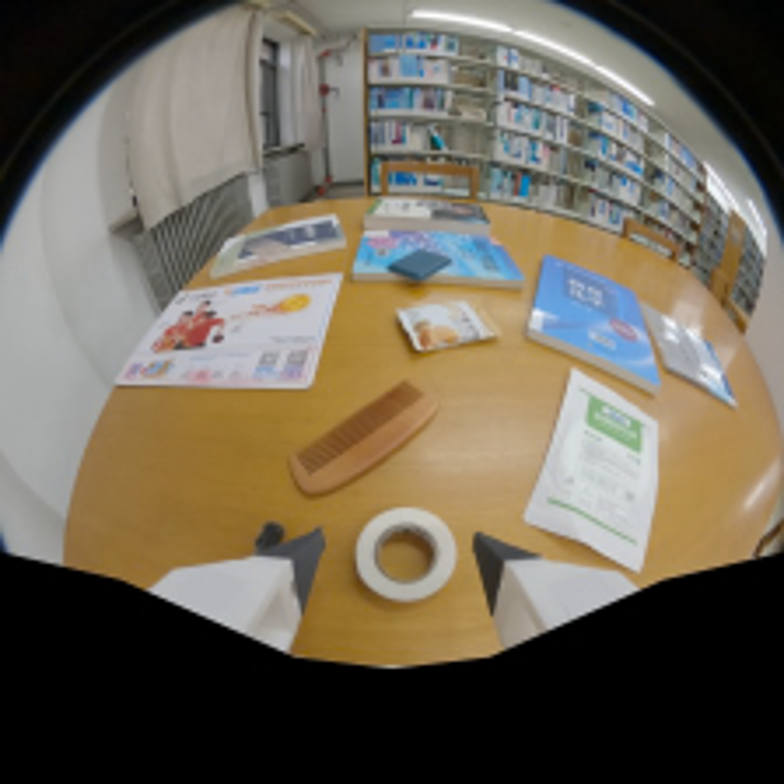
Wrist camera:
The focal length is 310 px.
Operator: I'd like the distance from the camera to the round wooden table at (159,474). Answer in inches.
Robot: Roughly 8.7 in.
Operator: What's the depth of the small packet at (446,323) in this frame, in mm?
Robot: Roughly 335 mm.
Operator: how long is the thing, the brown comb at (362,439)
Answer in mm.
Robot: Roughly 132 mm.
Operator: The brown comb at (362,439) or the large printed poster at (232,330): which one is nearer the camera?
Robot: The brown comb.
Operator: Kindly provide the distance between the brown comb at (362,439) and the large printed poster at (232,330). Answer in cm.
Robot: Roughly 24.1 cm.
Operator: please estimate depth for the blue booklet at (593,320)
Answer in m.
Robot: Roughly 0.353 m.
